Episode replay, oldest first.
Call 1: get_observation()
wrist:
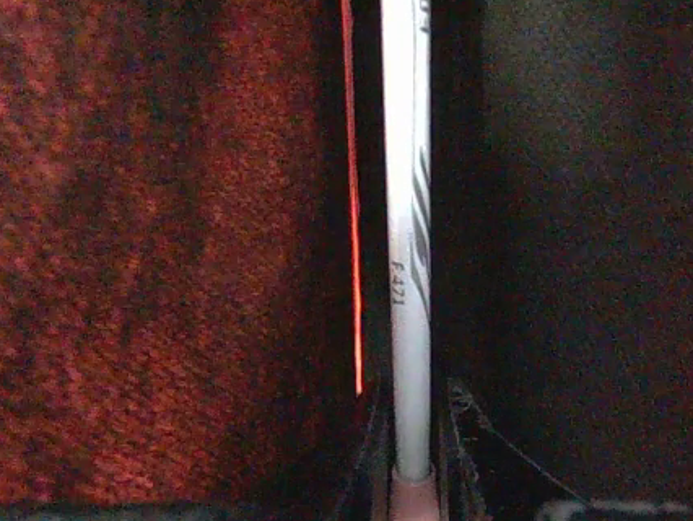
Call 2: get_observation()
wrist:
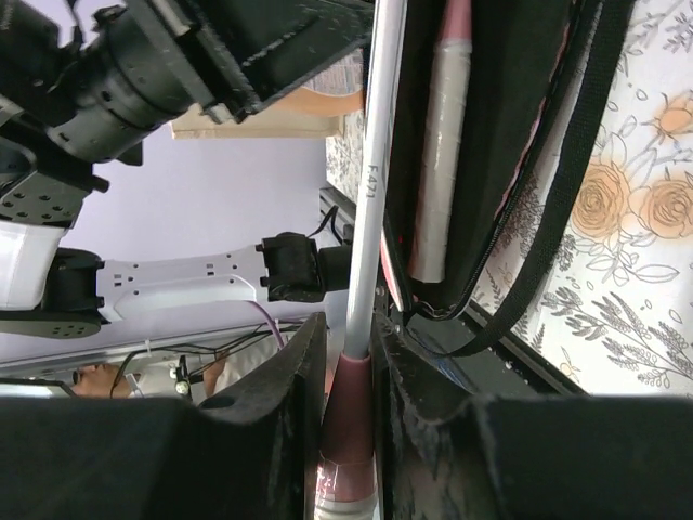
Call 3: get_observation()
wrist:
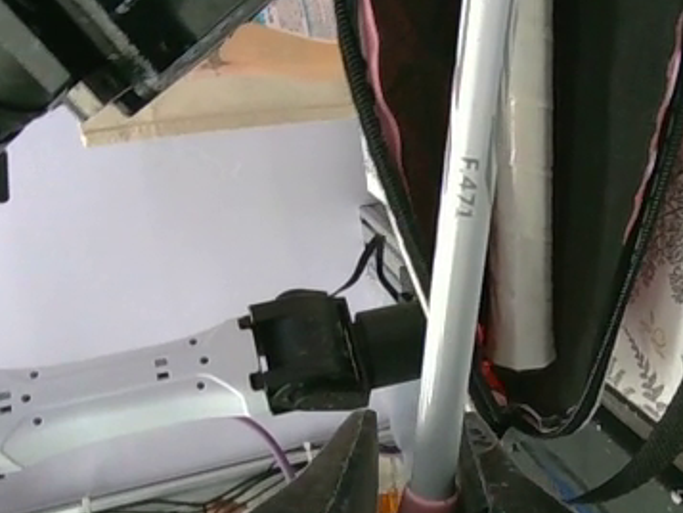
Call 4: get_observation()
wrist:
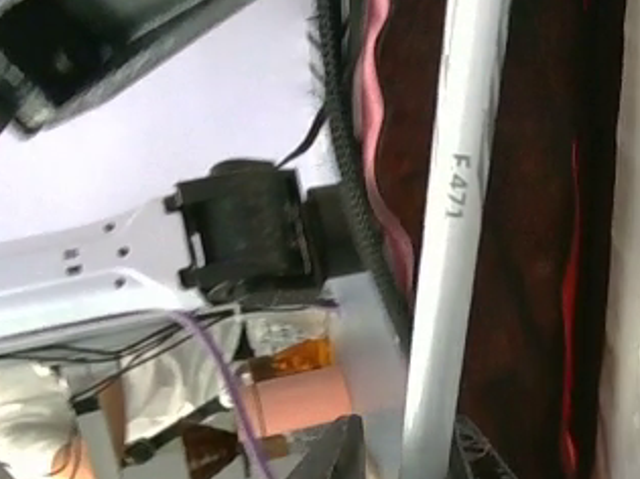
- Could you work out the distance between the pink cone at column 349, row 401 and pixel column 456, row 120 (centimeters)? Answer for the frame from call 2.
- About 23.3 centimetres.
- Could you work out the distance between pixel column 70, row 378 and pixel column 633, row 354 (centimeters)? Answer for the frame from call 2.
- About 95.5 centimetres.
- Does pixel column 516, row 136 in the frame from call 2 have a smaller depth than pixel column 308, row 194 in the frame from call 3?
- Yes.
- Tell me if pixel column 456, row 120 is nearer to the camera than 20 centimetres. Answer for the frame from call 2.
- No.
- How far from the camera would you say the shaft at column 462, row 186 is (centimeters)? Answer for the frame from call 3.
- About 10.3 centimetres.
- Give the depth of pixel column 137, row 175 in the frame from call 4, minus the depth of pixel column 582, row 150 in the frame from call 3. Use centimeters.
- 54.2 centimetres.
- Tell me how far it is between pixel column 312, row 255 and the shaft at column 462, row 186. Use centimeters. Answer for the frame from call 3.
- About 77.4 centimetres.
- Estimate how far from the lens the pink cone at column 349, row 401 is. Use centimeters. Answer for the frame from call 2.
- About 11.1 centimetres.
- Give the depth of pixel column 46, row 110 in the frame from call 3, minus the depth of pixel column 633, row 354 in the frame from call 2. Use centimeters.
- 7.1 centimetres.
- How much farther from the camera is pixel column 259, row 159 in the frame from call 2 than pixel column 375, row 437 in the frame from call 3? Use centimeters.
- 67.2 centimetres.
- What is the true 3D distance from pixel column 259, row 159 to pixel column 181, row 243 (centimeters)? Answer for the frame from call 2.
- About 22.0 centimetres.
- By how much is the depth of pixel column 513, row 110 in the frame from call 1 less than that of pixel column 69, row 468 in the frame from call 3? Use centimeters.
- 75.5 centimetres.
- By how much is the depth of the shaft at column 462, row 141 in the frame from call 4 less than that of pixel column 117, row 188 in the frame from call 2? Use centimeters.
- 62.1 centimetres.
